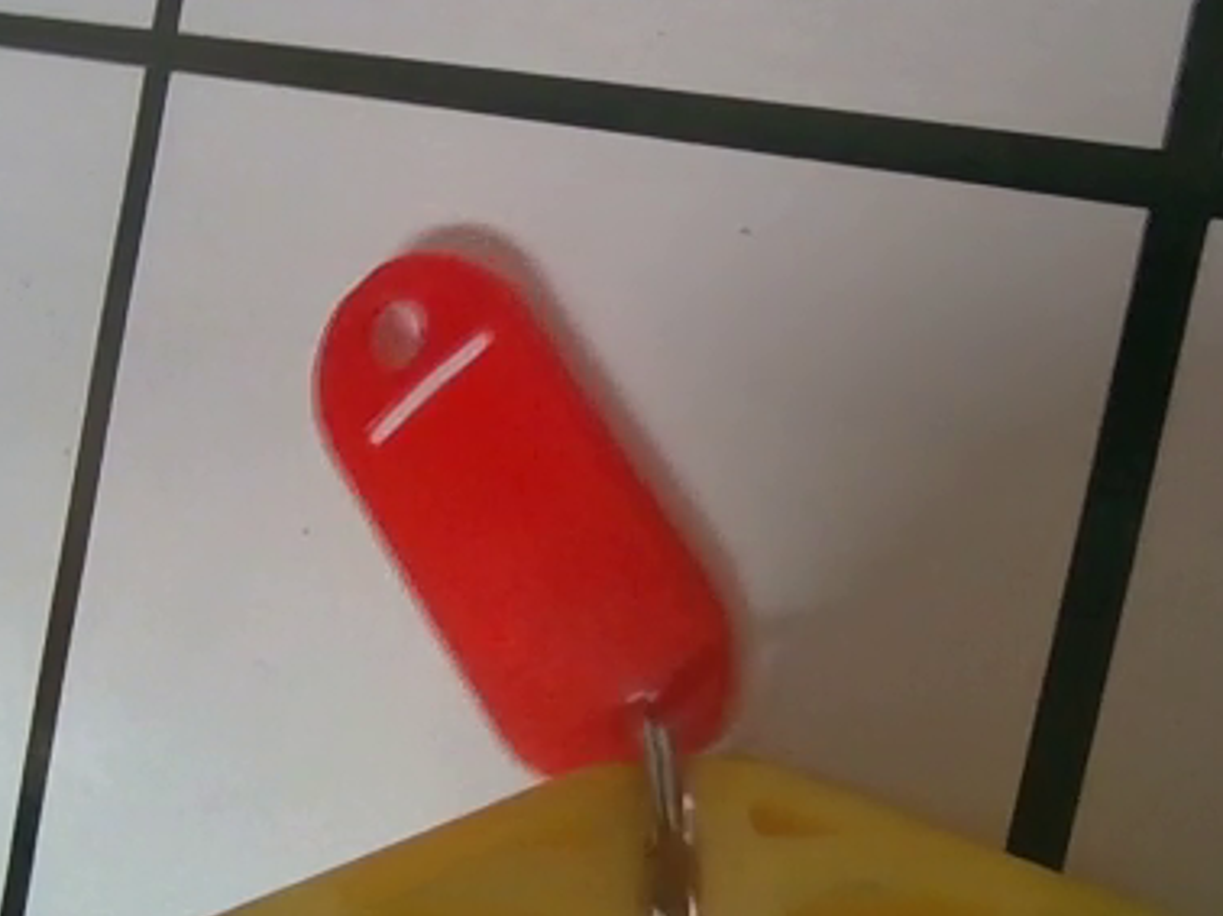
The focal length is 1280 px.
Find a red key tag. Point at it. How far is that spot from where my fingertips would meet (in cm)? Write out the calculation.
Where the fingertips would meet: at (671, 825), depth: about 9.3 cm
Red key tag: at (538, 551), depth: about 10.3 cm
Forward = object depth - fingertip depth = 10.3 - 9.3 = 1.0 cm
Right of the fingertips: about -1.0 cm
Down from the fingertips: about -1.8 cm
Total distance = sqrt(forward^2 + right^2 + down^2) = sqrt(1.0^2 + (-1.0)^2 + (-1.8)^2) = 2.3 cm
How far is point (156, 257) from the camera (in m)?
0.130
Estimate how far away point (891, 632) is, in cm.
9.2
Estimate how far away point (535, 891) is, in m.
0.071
